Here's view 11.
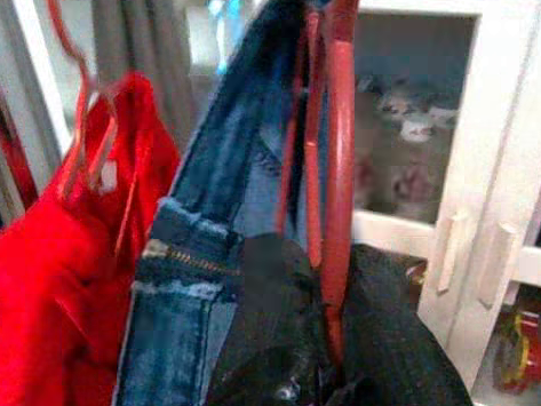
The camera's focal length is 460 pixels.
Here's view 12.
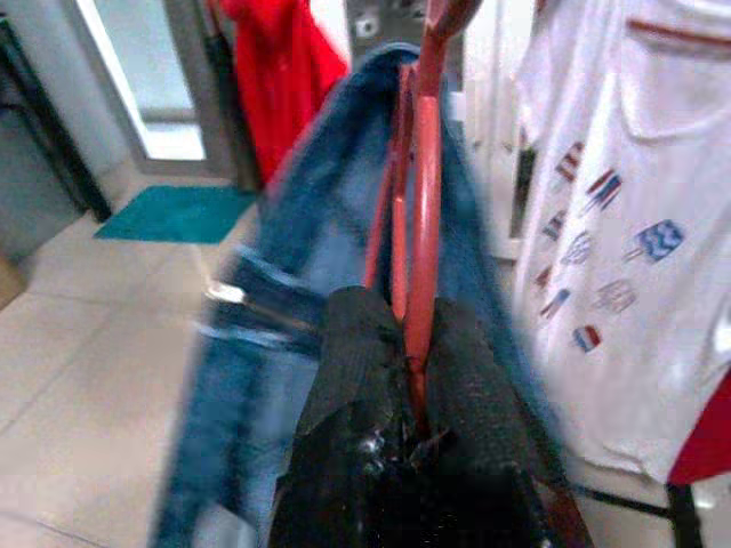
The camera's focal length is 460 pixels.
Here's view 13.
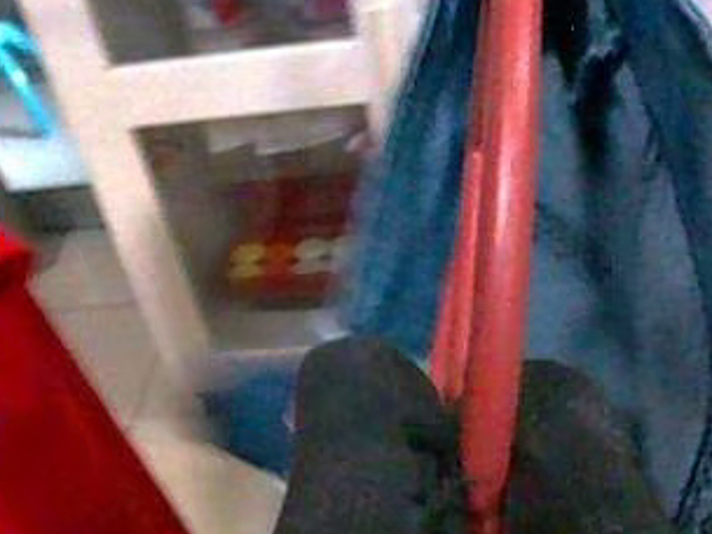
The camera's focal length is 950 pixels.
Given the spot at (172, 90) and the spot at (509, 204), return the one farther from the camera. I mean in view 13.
It's the spot at (172, 90).
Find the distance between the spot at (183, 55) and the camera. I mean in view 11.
The spot at (183, 55) sits about 1097 mm away.
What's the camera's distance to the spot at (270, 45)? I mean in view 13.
Around 948 mm.
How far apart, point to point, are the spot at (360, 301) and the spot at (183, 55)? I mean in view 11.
approx 1108 mm
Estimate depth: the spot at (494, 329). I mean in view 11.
I'd say 805 mm.
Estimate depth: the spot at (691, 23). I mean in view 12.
Depth: 390 mm.
